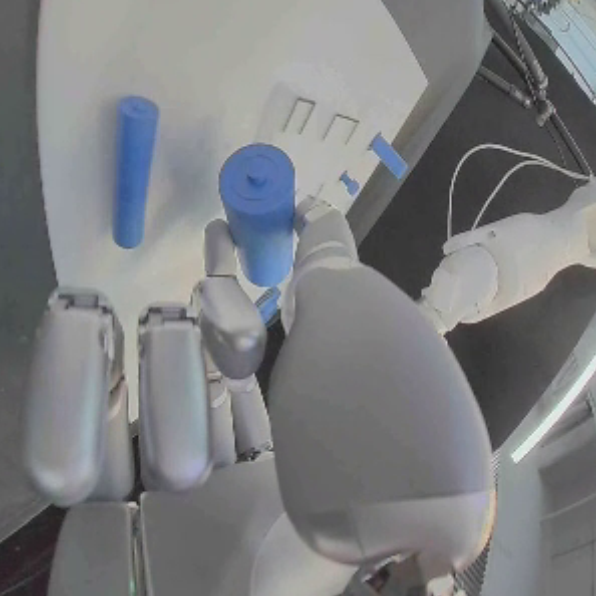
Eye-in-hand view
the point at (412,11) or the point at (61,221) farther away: point at (412,11)
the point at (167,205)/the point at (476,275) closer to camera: point at (167,205)
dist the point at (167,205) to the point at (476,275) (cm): 38.1
